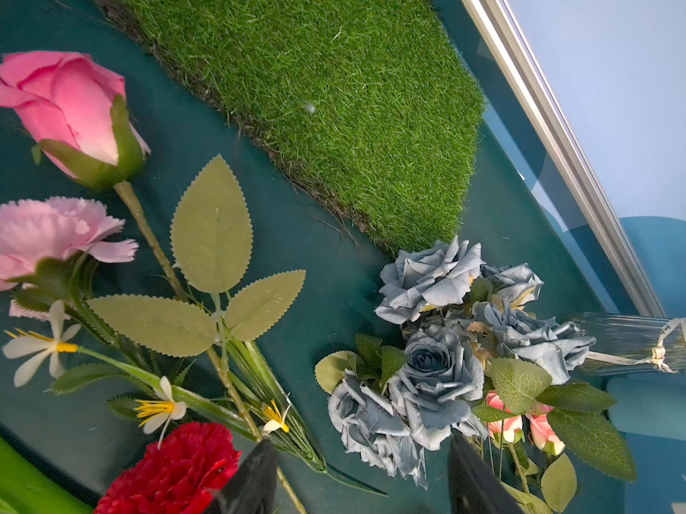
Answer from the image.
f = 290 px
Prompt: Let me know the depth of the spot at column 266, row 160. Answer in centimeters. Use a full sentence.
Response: The distance from the camera to the spot at column 266, row 160 is 23.6 centimeters.

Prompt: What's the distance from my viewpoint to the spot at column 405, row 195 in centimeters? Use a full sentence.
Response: From the look of it, the spot at column 405, row 195 is 29.9 centimeters from the camera.

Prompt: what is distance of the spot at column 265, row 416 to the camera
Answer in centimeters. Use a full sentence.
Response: From the lens, the spot at column 265, row 416 is about 19.0 centimeters away.

